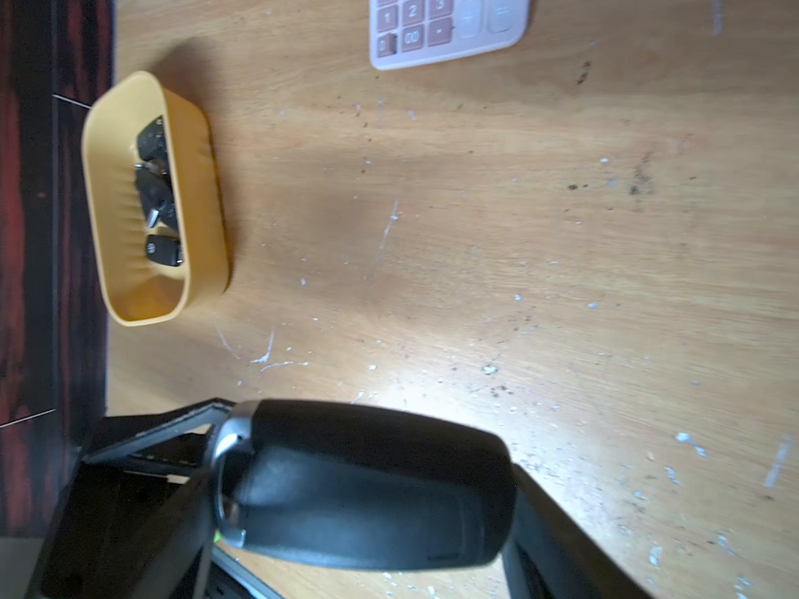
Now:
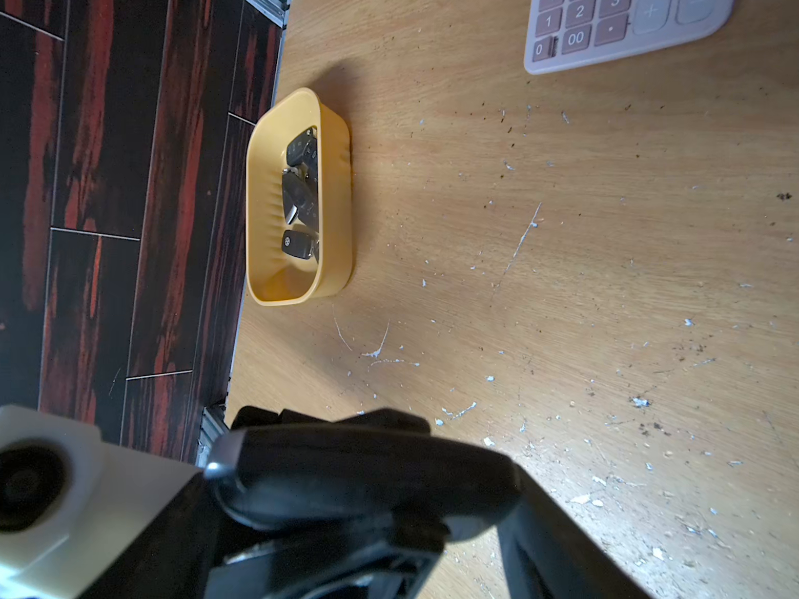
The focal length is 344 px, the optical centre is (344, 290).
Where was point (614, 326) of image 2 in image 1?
[466, 306]
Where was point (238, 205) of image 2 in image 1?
[87, 206]
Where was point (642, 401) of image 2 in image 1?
[491, 369]
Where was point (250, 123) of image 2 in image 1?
[87, 108]
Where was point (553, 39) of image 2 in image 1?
[393, 36]
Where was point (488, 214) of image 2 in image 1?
[354, 209]
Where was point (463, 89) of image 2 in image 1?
[318, 81]
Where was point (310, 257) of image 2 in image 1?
[180, 263]
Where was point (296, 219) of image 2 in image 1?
[159, 221]
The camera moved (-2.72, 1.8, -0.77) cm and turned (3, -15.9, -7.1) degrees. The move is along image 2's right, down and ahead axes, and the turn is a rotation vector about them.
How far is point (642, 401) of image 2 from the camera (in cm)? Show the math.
Same point in image 1: (491, 369)
Lens distortion: small
Without the rotation = (491, 369) rotated by (-3, 15.9, 7.1) degrees = (611, 432)
Shift in x = 611 − 642 = -31 px
Pixels from centre = 611 − 344 = 267 px
Depth = (focal length × move right − pixels from centre × move ahead) ÷ shift = (344 × (-2.72) − 267 × (-0.77)) ÷ (-31) = (-935.68 − (-205.59)) ÷ (-31) = -730.09 ÷ (-31) = 23.6 cm
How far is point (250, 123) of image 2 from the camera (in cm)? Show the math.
Same point in image 1: (87, 108)
Lens distortion: small, but non-square pixels can throw off triangulation
Depth by eye ≈ 63.3 cm
